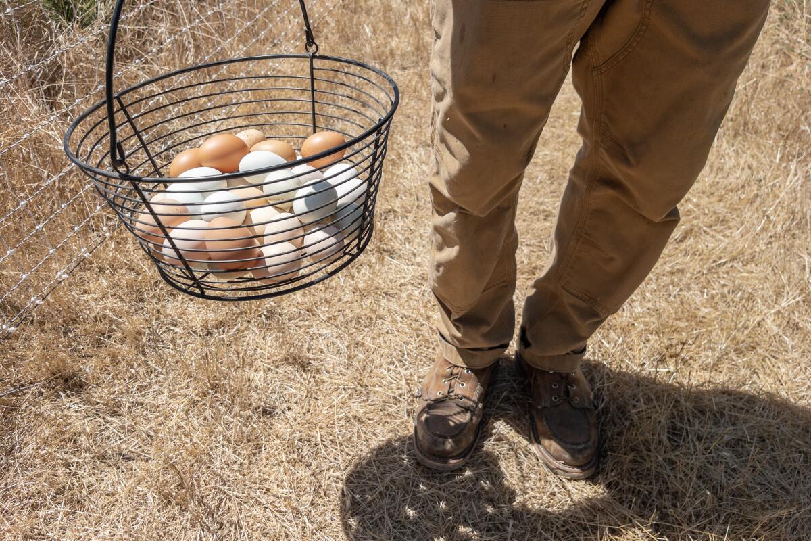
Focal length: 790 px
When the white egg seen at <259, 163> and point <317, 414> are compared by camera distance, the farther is point <317, 414>.
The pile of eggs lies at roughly 0.799 m from the camera.
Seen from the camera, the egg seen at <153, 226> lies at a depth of 0.819 m.
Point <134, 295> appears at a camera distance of 1.309 m.
